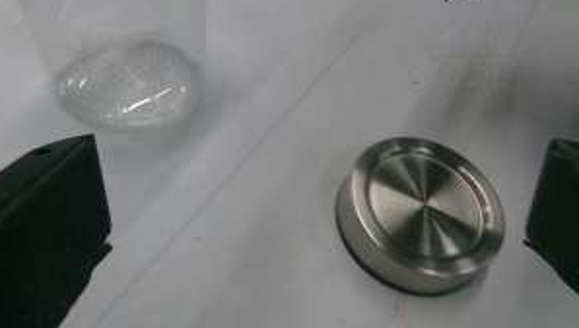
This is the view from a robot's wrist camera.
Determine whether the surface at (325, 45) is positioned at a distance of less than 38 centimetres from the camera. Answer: Yep.
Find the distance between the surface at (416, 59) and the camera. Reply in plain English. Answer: Its depth is about 27.7 centimetres.
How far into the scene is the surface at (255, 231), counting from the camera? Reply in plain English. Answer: The surface at (255, 231) sits about 18.2 centimetres away.
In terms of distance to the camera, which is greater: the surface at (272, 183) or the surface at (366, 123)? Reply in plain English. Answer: That's the surface at (366, 123).
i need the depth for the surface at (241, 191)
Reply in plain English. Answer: The camera is 19.3 centimetres from the surface at (241, 191).
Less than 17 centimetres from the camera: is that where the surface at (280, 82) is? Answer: Nope.
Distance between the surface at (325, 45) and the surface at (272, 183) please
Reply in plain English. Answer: 11.2 centimetres
